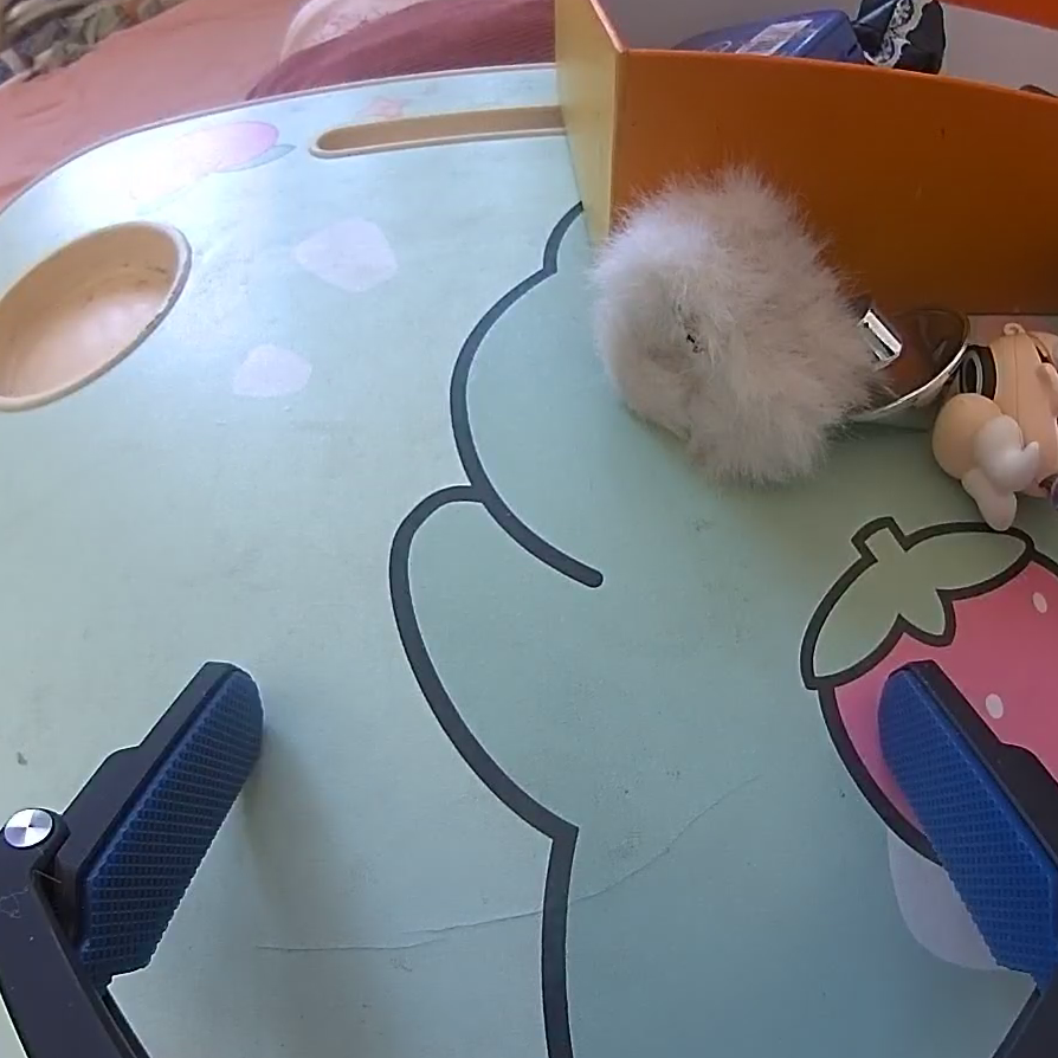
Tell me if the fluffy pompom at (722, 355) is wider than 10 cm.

No.

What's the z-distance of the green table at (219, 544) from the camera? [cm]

Roughly 13.0 cm.

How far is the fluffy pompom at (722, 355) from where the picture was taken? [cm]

Estimated at 11.4 cm.

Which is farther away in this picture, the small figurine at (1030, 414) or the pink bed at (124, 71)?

The pink bed, by depth.

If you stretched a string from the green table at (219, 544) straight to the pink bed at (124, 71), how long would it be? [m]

About 1.003 m apart.

